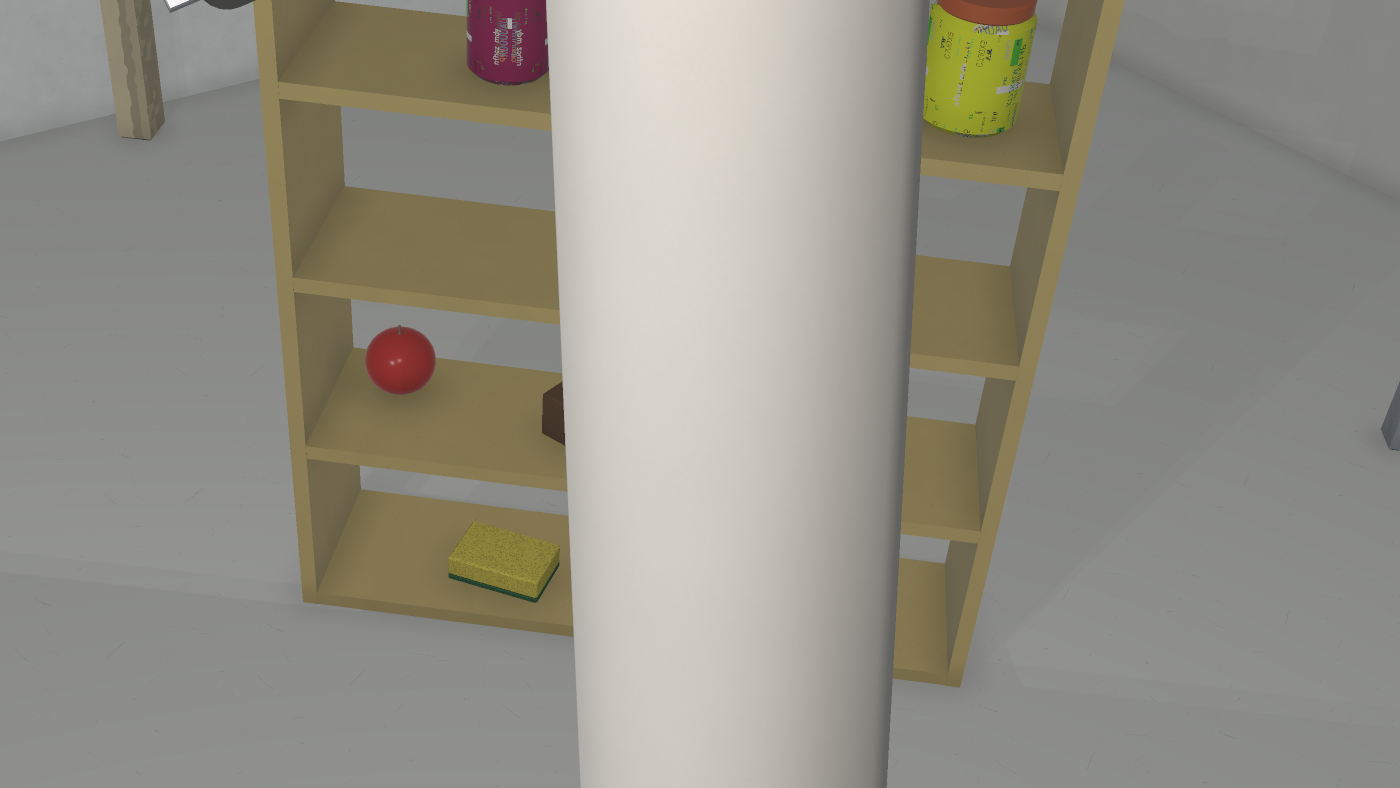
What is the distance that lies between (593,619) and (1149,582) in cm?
162.3

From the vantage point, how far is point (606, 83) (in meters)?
0.266

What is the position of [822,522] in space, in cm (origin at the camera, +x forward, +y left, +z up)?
(29.6, -2.1, -2.3)

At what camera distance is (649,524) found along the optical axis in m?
0.296

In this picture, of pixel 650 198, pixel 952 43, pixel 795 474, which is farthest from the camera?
pixel 952 43

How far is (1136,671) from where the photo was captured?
1.735 m

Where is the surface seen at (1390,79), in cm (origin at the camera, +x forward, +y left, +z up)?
(256.5, -105.0, 47.8)

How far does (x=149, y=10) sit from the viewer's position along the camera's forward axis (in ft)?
7.868

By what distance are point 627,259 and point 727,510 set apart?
0.047m

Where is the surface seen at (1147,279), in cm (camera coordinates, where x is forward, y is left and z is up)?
(236.9, -62.9, 16.1)

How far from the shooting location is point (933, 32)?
4.476 ft

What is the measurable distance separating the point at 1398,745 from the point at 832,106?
5.306ft

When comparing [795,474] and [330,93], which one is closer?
[795,474]

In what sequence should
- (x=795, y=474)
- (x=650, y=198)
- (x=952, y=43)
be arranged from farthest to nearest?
(x=952, y=43), (x=795, y=474), (x=650, y=198)

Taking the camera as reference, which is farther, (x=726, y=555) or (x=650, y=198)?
(x=726, y=555)

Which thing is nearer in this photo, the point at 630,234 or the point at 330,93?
the point at 630,234

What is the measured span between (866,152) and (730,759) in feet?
0.384

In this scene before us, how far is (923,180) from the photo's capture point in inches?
100.51

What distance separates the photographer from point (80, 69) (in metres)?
2.454

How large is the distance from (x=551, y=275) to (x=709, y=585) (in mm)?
1244

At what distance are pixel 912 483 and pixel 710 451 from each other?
4.458 ft

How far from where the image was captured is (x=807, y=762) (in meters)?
0.318

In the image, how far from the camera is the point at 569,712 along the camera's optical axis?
64.13 inches
